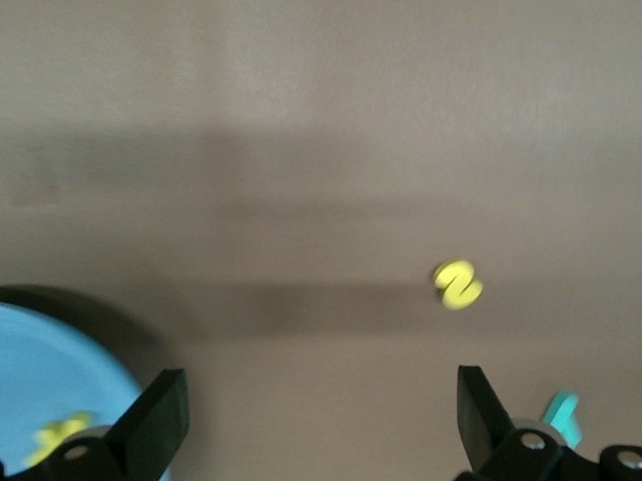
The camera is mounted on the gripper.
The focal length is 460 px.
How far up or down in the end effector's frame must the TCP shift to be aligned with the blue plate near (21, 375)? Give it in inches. 1.5 down
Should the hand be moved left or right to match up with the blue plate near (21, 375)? left
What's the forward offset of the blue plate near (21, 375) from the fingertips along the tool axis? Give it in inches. 3.1
